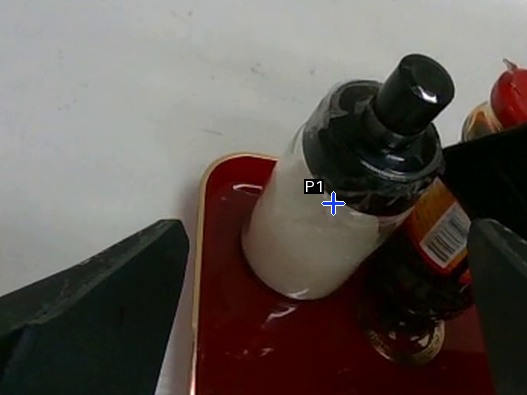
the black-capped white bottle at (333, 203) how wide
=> 2.3 inches.
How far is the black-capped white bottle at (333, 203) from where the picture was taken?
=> 9.4 inches.
